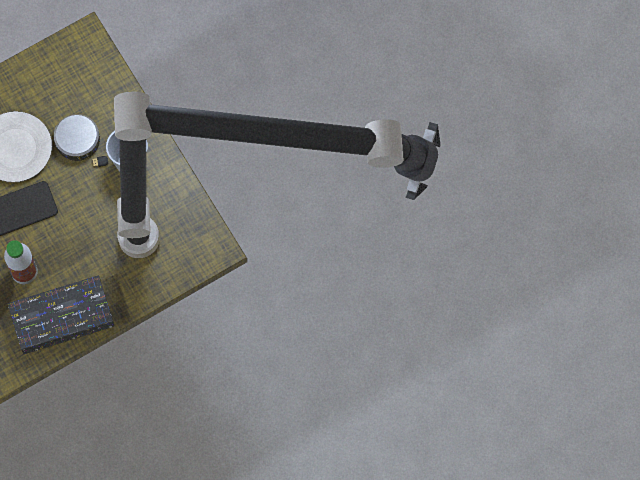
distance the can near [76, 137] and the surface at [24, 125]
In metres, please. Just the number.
0.11
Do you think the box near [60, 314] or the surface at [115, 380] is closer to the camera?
box near [60, 314]
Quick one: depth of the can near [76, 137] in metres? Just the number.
4.54
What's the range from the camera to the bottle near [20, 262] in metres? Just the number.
4.38
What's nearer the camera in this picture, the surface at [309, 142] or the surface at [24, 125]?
surface at [309, 142]
